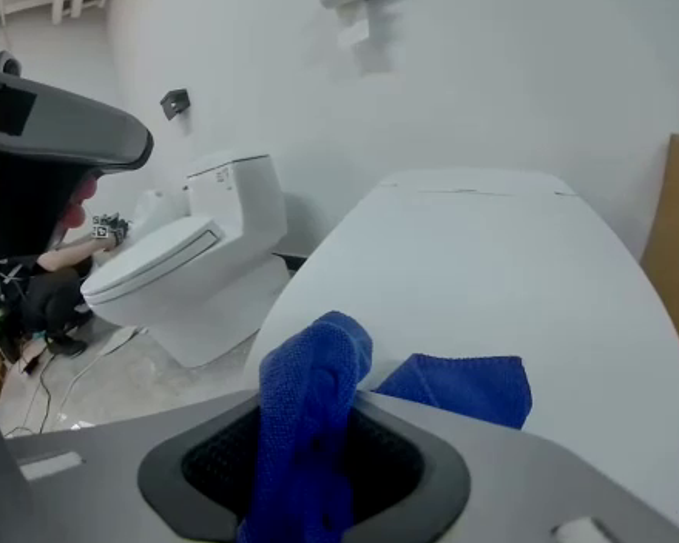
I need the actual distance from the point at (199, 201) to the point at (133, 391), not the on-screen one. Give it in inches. 32.1 inches
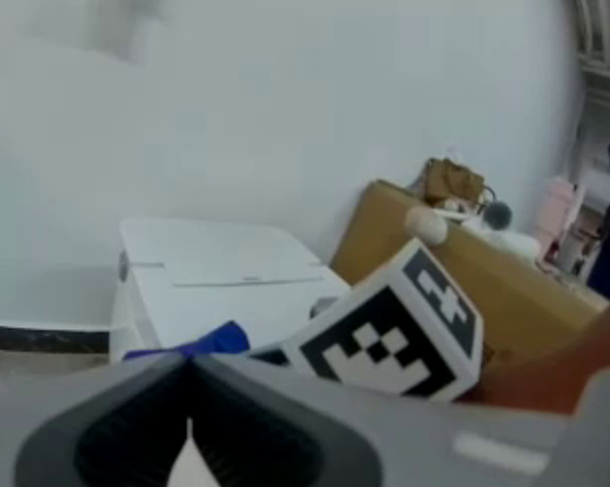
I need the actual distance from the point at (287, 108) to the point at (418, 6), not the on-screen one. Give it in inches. 23.9 inches
